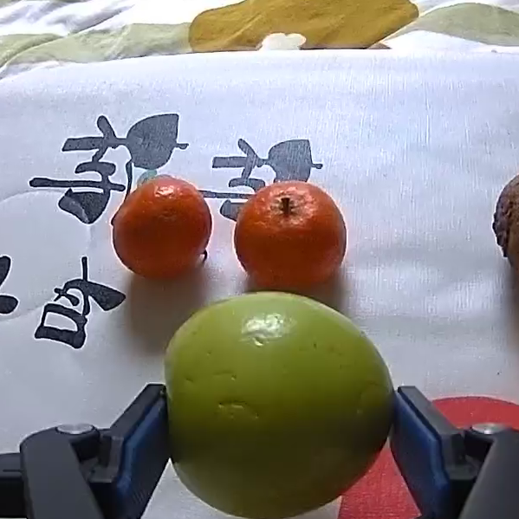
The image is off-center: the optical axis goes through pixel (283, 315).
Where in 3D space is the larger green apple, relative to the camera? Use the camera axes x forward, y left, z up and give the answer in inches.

(4.6, 0.0, -1.1)

